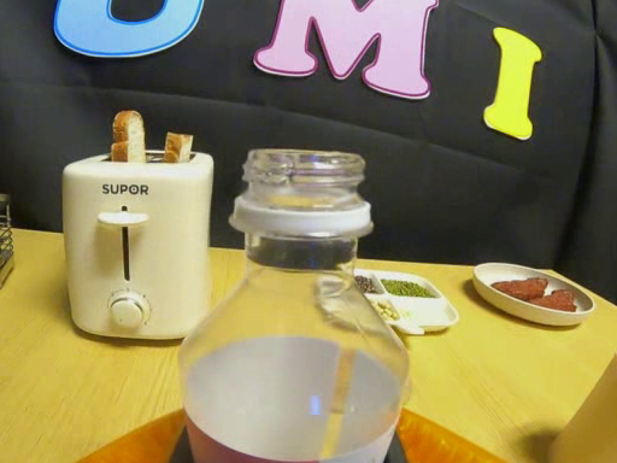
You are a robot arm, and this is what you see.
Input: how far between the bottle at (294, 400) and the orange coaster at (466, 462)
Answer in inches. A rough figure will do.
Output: They're about 2 inches apart.
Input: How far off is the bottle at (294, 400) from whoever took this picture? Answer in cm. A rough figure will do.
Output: Maybe 8 centimetres.
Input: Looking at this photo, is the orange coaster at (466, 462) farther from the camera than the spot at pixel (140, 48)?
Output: no
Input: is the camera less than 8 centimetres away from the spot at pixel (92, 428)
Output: no
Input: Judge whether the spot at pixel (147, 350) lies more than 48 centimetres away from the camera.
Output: no
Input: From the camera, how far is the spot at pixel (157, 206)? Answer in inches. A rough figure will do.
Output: It's 11 inches away.
